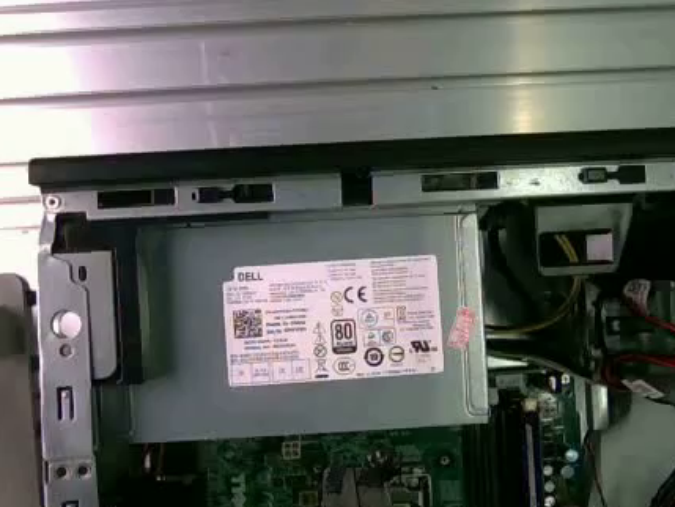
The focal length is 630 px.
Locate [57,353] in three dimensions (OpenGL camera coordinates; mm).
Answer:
(-94, -34, -206)

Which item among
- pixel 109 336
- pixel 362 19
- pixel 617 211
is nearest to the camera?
pixel 109 336

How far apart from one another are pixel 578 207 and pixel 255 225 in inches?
4.66

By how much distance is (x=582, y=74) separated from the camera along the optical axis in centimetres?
39.3

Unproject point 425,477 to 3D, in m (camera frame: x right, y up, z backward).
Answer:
(0.051, -0.130, -0.365)

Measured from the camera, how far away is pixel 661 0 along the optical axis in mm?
396

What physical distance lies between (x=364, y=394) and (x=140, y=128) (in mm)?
237

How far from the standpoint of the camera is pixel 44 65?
37.4 cm

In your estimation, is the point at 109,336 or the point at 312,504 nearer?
the point at 109,336

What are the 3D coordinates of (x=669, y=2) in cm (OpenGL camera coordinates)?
(21.0, 15.9, -39.7)

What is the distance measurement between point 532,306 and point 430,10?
193 mm

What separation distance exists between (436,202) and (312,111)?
0.184 m

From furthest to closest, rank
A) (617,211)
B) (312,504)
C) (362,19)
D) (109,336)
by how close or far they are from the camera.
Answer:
(362,19), (312,504), (617,211), (109,336)

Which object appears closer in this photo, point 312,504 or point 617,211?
point 617,211

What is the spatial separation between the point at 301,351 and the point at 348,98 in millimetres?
209

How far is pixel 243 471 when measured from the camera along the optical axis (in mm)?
361

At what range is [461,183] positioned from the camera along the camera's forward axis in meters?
0.219

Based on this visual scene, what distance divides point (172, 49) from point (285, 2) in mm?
76

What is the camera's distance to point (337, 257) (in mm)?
225

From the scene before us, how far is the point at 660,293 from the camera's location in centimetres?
33.1

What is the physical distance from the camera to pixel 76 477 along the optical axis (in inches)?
8.08

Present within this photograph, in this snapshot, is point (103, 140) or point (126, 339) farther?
point (103, 140)

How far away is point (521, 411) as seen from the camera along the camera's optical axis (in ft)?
1.164
